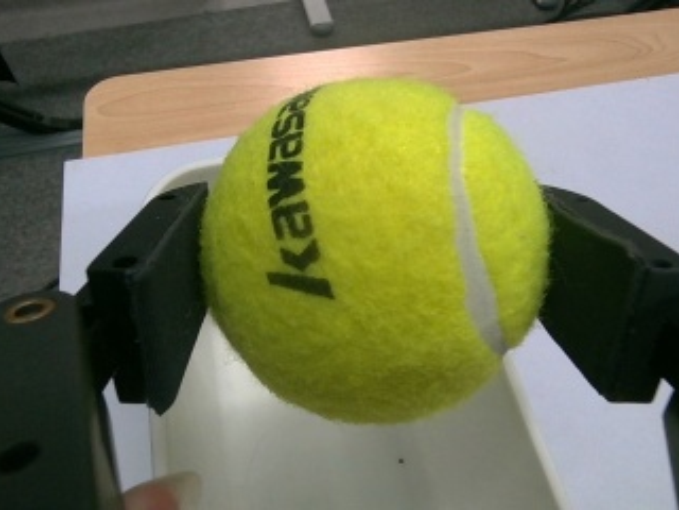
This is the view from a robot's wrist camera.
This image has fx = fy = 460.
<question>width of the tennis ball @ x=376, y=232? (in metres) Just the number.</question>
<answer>0.066</answer>
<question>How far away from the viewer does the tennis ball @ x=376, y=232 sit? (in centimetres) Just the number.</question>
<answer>7.2</answer>
